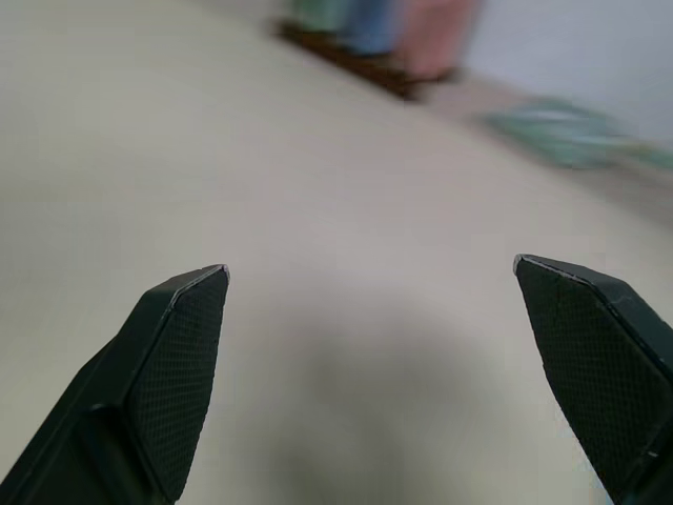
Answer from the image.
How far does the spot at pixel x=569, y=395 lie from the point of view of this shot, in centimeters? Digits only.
8
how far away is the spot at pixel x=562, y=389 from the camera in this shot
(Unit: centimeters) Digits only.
8
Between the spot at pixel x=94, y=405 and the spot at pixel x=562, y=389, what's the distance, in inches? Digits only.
3
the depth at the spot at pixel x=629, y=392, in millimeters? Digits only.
64
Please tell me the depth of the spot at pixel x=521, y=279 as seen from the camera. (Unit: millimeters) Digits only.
100
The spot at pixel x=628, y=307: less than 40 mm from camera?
nope
